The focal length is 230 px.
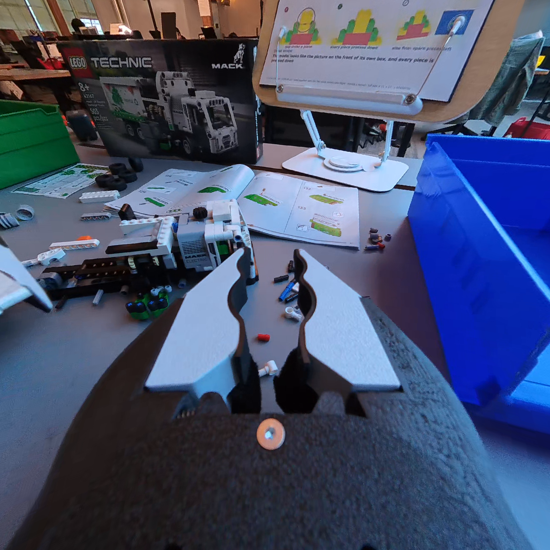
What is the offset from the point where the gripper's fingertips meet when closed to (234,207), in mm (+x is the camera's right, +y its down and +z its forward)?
(-40, -53, 80)

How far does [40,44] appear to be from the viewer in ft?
12.372

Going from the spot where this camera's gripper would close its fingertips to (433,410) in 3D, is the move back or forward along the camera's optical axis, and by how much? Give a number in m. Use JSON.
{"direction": "back", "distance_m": 0.095}

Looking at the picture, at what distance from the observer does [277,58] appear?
37.0cm

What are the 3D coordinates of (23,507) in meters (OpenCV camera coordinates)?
(-0.138, 0.127, 0.126)

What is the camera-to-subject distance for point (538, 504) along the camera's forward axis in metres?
0.126

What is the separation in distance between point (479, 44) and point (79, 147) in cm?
80.4

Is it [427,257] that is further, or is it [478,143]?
[478,143]

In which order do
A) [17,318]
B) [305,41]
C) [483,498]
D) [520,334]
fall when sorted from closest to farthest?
[483,498] < [520,334] < [17,318] < [305,41]

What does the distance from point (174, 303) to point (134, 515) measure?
0.203ft

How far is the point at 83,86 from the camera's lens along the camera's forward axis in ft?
1.473

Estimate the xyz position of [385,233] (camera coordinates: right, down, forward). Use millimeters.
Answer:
(149, -57, 313)

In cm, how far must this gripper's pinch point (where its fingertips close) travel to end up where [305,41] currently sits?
39.4

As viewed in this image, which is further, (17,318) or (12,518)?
(17,318)

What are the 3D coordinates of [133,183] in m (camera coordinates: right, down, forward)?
(-0.264, -0.170, 0.431)

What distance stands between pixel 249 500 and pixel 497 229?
179mm

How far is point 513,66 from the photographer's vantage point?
2.249m

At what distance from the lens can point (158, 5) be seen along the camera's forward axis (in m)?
4.539

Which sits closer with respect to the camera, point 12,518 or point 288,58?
point 12,518

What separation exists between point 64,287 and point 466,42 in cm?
52.5

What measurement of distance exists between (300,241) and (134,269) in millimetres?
188

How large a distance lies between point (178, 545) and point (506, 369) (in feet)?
0.510

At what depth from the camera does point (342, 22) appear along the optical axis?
32.4 cm

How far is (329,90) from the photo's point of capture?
330mm

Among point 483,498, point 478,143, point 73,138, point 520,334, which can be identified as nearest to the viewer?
point 483,498

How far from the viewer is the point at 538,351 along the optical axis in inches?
3.98

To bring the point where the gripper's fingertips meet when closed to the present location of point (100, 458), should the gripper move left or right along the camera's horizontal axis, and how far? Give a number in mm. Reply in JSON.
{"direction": "left", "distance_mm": 36}
